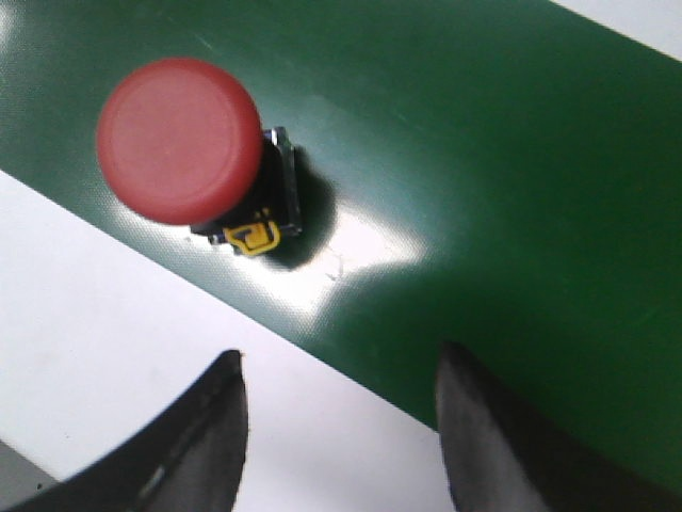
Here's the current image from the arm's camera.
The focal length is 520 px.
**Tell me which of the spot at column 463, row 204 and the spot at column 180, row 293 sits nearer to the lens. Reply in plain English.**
Out of the spot at column 463, row 204 and the spot at column 180, row 293, closest to the camera is the spot at column 463, row 204.

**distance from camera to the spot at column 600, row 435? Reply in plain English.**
From the lens, the spot at column 600, row 435 is about 17.4 centimetres away.

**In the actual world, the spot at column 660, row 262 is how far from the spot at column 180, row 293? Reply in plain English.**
The 3D distance between the spot at column 660, row 262 and the spot at column 180, row 293 comes to 20.5 centimetres.

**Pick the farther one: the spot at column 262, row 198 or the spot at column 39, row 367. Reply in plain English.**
Looking at the spot at column 262, row 198 and the spot at column 39, row 367, the one further back is the spot at column 39, row 367.

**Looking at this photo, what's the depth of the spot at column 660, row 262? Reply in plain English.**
The spot at column 660, row 262 sits 17.5 centimetres from the camera.

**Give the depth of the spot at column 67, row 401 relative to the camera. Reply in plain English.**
From the viewpoint of this photo, the spot at column 67, row 401 is 26.4 centimetres away.

